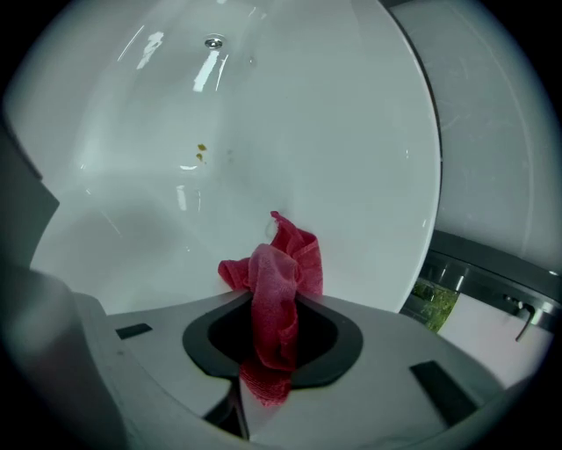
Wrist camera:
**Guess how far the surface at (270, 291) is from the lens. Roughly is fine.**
3 inches

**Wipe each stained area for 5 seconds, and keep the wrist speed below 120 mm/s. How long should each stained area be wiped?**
5 seconds

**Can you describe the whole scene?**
A gripper is holding a crumpled red cloth over a large, glossy white basin that looks like a bathtub. The basin has a metal fitting near its far end and a few small yellowish-brown spots on its surface. Off to the right, past the rim, are a pale panel and a small patch of green.

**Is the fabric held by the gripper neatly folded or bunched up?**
It is bunched up.

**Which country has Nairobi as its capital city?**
Nairobi is the capital of Kenya.

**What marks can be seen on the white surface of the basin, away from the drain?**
Small yellowish-brown spots

